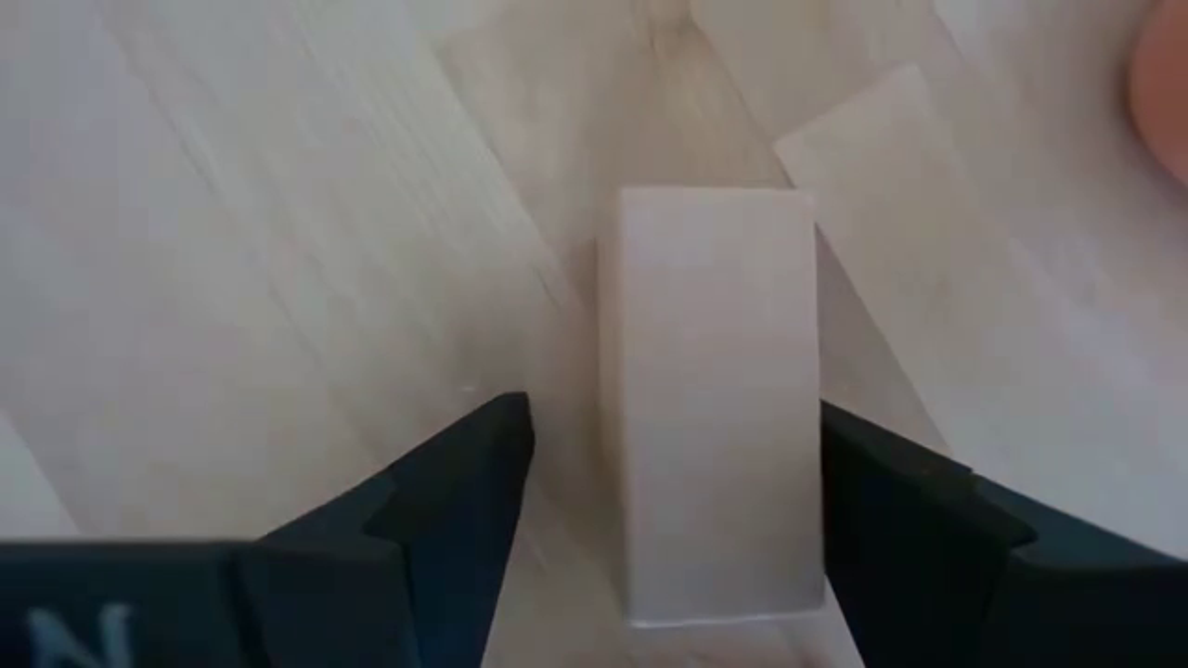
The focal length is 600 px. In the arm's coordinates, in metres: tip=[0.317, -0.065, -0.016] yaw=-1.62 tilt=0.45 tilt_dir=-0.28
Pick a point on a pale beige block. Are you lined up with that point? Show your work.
Pale beige block: pixel (708, 299)
Going straight down, the gripper lands at: (648, 431)
Error right in the image ≈ 0.003 m
Error up in the image ≈ 0.021 m
Image right, in the arm's axes = (cos(yaw), sin(yaw)) = (cos(-1.62), sin(-1.62)) = (-0.049, -0.999)
Image up, in the arm's axes = (-sin(yaw), cos(yaw)) = (0.999, -0.049)
Move = error right · image right + error up · image up = 0.003 · (-0.049, -0.999) + 0.021 · (0.999, -0.049) = (0.021, -0.004) m
Goal = tip + move = (0.317, -0.065) + (0.021, -0.004) = (0.338, -0.069) m
Length of the move = √(0.021² + (-0.004)²) = 0.021 m
Lined up (within 0.02 m)? 0.021 ≥ 0.02, so no
